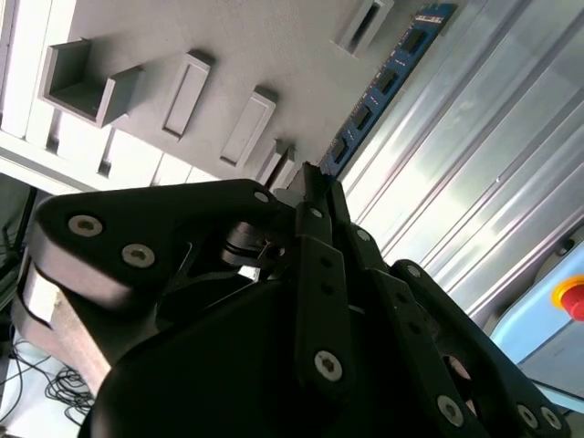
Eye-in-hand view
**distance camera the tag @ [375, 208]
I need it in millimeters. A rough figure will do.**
no tag visible

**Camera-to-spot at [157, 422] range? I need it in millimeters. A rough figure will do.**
52

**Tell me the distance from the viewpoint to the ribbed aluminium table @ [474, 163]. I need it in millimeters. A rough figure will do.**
277

